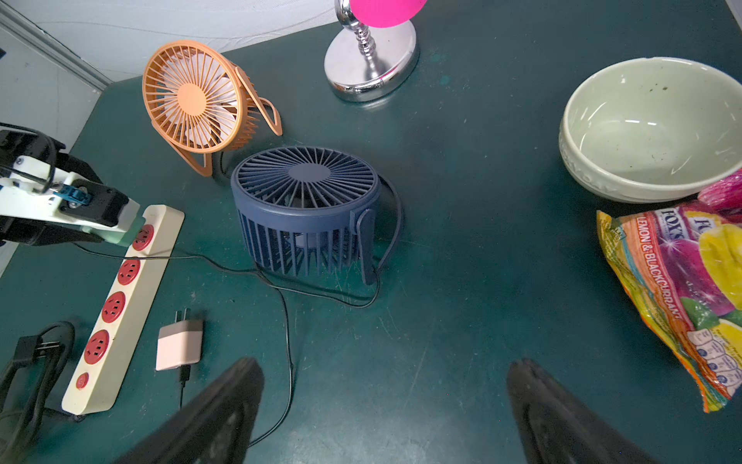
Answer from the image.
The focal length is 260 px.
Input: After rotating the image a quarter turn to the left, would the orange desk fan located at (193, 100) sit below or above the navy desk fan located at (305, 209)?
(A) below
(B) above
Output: A
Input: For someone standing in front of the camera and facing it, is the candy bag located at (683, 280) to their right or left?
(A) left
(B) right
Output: A
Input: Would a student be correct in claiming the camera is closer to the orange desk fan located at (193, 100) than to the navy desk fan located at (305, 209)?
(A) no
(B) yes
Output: A
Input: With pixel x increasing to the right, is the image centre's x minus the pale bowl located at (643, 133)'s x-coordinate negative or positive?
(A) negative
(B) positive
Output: A
